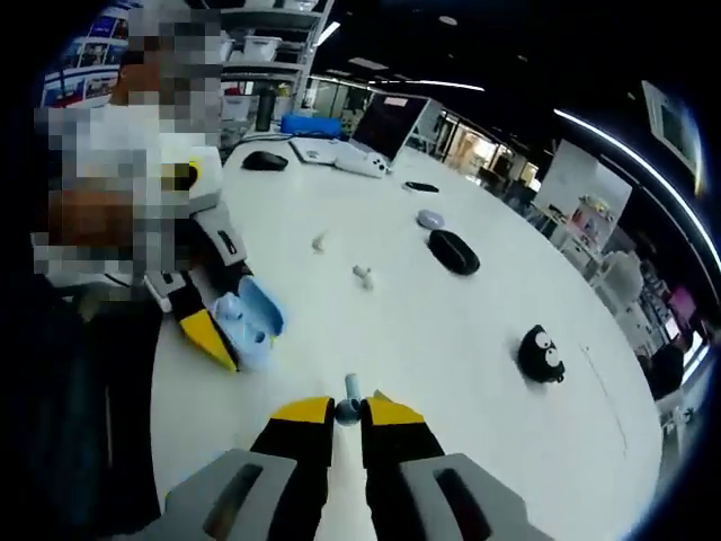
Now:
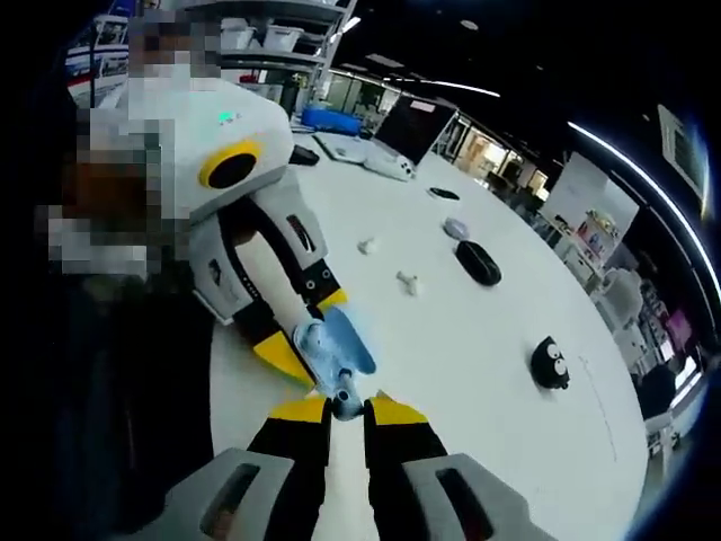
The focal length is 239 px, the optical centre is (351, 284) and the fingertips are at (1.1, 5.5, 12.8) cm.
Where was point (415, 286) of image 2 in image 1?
[370, 280]
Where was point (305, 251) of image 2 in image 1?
[230, 255]
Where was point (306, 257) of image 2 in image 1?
[230, 258]
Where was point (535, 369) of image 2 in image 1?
[522, 360]
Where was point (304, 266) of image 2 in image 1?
[228, 264]
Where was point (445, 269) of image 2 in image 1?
[414, 261]
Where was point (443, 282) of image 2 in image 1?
[411, 274]
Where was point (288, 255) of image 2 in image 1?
[217, 258]
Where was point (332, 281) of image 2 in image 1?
[249, 275]
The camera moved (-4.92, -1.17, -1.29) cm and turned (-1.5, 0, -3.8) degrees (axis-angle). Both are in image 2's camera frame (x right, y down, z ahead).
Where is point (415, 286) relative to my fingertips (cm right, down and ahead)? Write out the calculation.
In image 1: (370, 280)
Lens distortion: small
With the camera's turn undone = (370, 280) rotated by (1.5, 0, 3.8) degrees = (370, 275)
Disparity in x = 370 - 415 = -45 px
Pixels from centre = 370 - 351 = 19 px
Depth = (focal length * move right - pixels from centre * move ahead) / disparity = (239 * (-4.92) - 19 * (-1.29)) / (-45) = (-1175.88 - (-24.51)) / (-45) = -1151.37 / (-45) = 25.6 cm
Right of the camera = (x - centre x) * depth / focal length = (415 - 351) * 25.6 / 239 = 6.9 cm
Down from the camera = (y - centre y) * depth / focal length = (286 - 284) * 25.6 / 239 = 0.2 cm
Offset = (right, down, depth) - fingertips = (6.9, 0.2, 25.6) - (1.1, 5.5, 12.8) = (5.8, -5.3, 12.8) cm
Between the fingers? no
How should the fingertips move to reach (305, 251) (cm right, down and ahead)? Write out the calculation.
In image 1: (230, 255)
Lens distortion: too large to triangulate
Estimated depth ≈ 14.2 cm
Right of the camera = (x - centre x) * depth / focal length = (305 - 351) * 14.2 / 239 = -2.7 cm
Down from the camera = (y - centre y) * depth / focal length = (251 - 284) * 14.2 / 239 = -2.0 cm
Offset = (right, down, depth) - fingertips = (-2.7, -2.0, 14.2) - (1.1, 5.5, 12.8) = (-3.8, -7.5, 1.4) cm
Between the fingers? no
